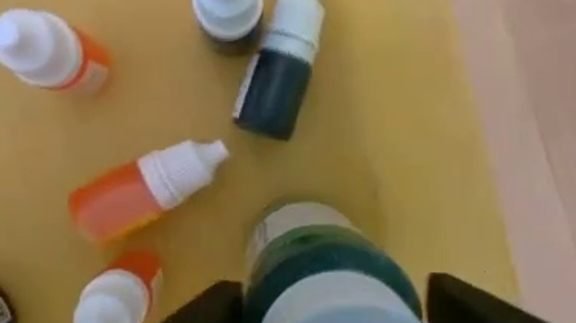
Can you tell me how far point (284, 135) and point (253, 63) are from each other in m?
0.023

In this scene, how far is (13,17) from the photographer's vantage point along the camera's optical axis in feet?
0.389

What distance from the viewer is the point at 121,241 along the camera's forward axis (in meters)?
0.161

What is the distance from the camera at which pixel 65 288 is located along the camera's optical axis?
160mm

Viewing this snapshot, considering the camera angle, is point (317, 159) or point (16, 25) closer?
point (16, 25)

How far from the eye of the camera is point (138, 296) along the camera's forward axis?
0.133m

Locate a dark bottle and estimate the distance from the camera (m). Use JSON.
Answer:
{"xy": [281, 75], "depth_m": 0.150}

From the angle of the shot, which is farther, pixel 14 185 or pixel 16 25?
pixel 14 185

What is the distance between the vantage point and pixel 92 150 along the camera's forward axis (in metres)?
0.160

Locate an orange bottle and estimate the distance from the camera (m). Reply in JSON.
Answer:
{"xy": [143, 185], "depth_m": 0.146}

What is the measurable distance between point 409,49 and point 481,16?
0.027 m

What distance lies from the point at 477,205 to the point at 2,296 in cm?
16.2

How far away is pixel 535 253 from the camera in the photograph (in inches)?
6.84

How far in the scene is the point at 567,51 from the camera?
172mm

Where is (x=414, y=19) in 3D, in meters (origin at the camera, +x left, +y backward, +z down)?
(-0.041, -0.167, -0.046)

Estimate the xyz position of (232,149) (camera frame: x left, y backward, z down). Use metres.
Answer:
(0.018, -0.163, -0.004)

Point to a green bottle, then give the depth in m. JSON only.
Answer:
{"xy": [333, 319], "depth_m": 0.070}

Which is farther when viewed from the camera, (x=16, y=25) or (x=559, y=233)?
(x=559, y=233)

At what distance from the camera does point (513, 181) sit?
0.172 m

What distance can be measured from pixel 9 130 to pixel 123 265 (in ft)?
0.186
